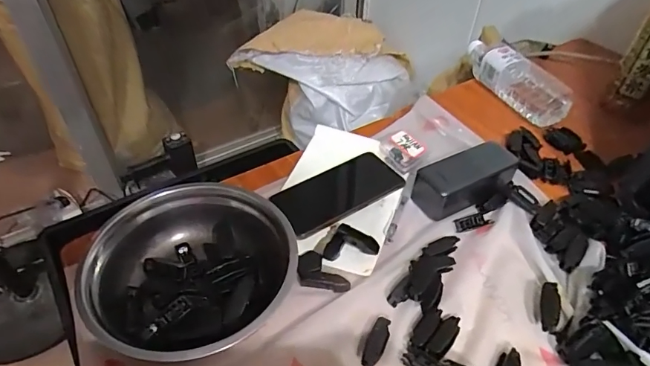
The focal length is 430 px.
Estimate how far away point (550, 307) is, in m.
0.44
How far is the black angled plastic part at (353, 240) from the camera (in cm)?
49.4
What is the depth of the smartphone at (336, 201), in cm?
56.0
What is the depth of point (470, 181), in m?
0.53
